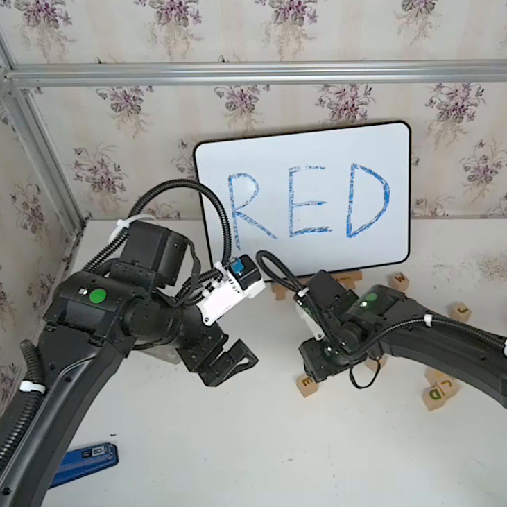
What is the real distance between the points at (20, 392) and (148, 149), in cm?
78.4
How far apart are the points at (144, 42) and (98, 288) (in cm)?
64.4
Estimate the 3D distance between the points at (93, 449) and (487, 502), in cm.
65.1
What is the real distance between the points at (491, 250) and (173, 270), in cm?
85.2
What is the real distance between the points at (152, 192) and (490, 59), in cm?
74.5
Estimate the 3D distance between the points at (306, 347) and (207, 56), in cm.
58.8
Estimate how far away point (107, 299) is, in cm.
46.7
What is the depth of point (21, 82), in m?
0.949
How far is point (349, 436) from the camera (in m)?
0.898
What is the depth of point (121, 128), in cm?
107.3
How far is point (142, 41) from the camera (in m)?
0.935
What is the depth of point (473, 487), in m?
0.840
